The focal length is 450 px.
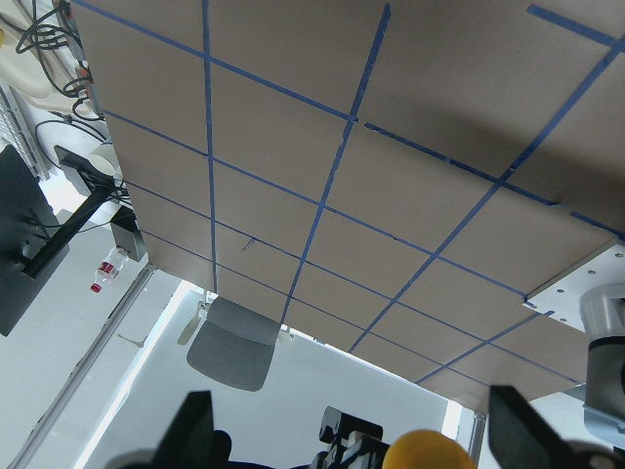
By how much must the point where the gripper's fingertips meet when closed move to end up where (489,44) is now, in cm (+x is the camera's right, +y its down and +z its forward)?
(18.8, -27.4, 35.7)

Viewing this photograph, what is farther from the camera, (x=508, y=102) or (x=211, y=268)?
(x=211, y=268)

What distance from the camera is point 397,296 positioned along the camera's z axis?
3.487ft

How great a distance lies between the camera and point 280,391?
7.396 feet

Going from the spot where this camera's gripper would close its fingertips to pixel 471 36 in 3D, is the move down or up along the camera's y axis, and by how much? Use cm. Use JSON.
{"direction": "up", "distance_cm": 28.3}

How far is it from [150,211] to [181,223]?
9.0cm

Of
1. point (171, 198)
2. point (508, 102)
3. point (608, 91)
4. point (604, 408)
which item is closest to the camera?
point (608, 91)

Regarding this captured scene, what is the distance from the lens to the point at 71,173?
1285 mm

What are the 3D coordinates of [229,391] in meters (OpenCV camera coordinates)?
(-0.414, 0.768, 2.227)

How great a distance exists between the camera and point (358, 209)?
33.54 inches

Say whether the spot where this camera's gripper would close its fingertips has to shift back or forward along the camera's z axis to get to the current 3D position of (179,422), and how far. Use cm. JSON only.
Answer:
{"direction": "back", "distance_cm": 3.6}

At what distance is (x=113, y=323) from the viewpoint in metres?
1.389

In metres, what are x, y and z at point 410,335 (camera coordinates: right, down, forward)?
(0.255, 0.268, 1.204)

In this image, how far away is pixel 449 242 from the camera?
83.2cm

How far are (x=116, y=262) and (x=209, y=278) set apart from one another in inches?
13.38

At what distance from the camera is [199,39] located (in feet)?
2.193

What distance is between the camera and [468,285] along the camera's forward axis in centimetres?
91.9

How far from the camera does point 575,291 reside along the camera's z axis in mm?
786

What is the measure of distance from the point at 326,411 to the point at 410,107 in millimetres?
439

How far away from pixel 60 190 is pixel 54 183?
0.087ft

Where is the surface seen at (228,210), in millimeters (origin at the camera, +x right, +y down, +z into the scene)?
(-198, -55, 1038)

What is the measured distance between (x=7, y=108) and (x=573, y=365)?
1.487 m

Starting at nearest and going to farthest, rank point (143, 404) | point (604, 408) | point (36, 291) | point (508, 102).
1. point (508, 102)
2. point (604, 408)
3. point (36, 291)
4. point (143, 404)

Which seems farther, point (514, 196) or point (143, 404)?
point (143, 404)

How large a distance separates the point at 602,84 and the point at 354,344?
3.469ft

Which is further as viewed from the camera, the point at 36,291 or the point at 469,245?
the point at 36,291

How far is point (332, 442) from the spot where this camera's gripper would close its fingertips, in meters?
0.163
